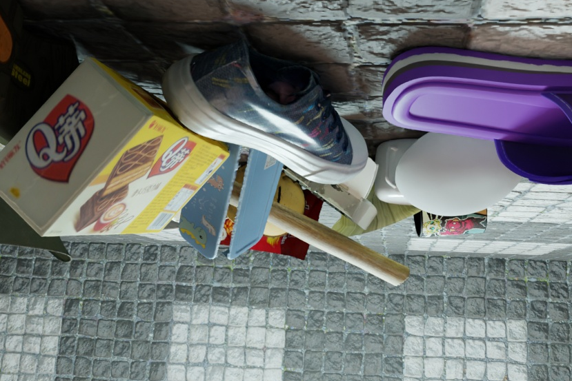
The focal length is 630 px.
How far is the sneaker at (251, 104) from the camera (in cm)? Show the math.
Edge pixels: (165, 72), (367, 157)
Physical span across the view ≈ 18.6 cm
Apparent span = √((367 − 165)² + (157 − 72)²) = 219 px
Distance = focal length × physical span / apparent span = 630 × 18.6 / 219 = 53.5 cm
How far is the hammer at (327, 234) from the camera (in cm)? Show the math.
Edge pixels: (232, 194), (406, 279)
Physical span across the view ≈ 24.4 cm
Apparent span = √((406 − 232)² + (279 − 194)²) = 194 px
Distance = focal length × physical span / apparent span = 630 × 24.4 / 194 = 79.2 cm
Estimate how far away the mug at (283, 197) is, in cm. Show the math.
Edge pixels: (231, 199), (301, 214)
Physical span across the view ≈ 10.7 cm
Apparent span = √((301 − 231)² + (214 − 199)²) = 72 px
Distance = focal length × physical span / apparent span = 630 × 10.7 / 72 = 93.6 cm
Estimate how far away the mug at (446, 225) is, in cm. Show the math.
Edge pixels: (414, 224), (487, 222)
Physical span across the view ≈ 11.3 cm
Apparent span = √((487 − 414)² + (224 − 222)²) = 73 px
Distance = focal length × physical span / apparent span = 630 × 11.3 / 73 = 97.5 cm
